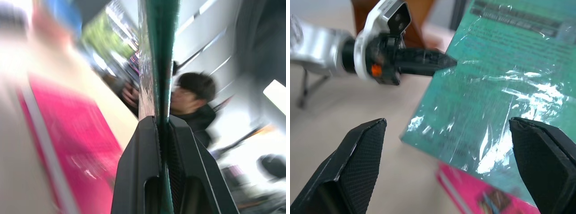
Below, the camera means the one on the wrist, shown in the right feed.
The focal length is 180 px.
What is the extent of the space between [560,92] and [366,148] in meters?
0.17

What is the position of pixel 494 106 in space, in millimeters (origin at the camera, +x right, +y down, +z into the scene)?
(58, 0, 159)

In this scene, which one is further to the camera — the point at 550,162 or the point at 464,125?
the point at 464,125

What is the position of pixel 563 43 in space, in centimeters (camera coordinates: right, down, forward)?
(13.6, -6.5, 17.7)

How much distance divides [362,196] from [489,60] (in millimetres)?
165

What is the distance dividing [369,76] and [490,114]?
16.1 centimetres

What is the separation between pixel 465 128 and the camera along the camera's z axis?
15.4cm

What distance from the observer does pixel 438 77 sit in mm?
190

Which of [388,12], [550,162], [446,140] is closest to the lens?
[550,162]

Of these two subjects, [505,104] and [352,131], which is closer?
[352,131]

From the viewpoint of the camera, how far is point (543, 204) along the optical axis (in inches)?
2.77

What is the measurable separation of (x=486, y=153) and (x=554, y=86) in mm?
92

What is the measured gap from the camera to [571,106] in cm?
15.3

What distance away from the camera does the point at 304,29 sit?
0.22 m

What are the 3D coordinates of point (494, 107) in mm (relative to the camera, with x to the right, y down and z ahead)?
(57, 1, 159)

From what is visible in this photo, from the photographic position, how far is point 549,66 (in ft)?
0.56

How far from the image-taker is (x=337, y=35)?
0.23m

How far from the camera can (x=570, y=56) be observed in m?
0.17

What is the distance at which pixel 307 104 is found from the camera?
31.6cm

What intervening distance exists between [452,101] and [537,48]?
10.3 cm

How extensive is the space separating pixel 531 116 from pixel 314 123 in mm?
316

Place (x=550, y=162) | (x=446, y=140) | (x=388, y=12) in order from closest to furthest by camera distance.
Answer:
(x=550, y=162) < (x=446, y=140) < (x=388, y=12)

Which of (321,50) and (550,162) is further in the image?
(321,50)
